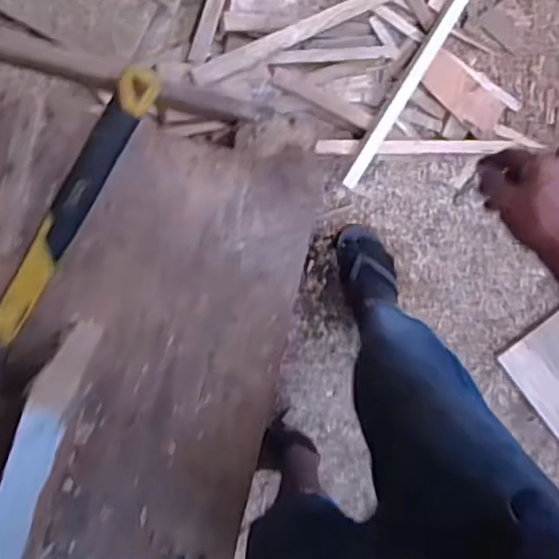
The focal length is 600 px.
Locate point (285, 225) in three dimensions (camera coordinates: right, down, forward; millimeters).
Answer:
(3, -59, 626)

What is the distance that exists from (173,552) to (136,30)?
70.0 centimetres

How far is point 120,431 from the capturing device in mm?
611

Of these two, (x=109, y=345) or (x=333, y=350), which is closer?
(x=109, y=345)

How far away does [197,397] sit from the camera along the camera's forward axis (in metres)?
0.627

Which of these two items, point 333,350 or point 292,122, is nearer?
point 292,122

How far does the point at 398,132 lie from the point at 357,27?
9.61 inches

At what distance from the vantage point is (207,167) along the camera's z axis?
59.5 cm

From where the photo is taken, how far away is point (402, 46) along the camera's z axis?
1.202 metres

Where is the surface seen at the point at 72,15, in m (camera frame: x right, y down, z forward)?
(-0.320, -0.407, 0.861)

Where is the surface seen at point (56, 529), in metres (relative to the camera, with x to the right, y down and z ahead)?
(-0.216, 0.233, 0.608)

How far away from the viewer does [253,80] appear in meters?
1.005

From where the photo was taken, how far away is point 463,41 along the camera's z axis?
4.175 ft

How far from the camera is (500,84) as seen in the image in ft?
4.321

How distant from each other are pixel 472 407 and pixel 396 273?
25.32 inches

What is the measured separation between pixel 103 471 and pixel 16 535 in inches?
8.86

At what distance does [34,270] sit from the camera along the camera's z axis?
0.556m

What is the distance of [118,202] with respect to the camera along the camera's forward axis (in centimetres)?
57.7

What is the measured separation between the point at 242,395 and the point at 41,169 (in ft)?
0.989

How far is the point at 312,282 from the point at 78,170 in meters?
0.842
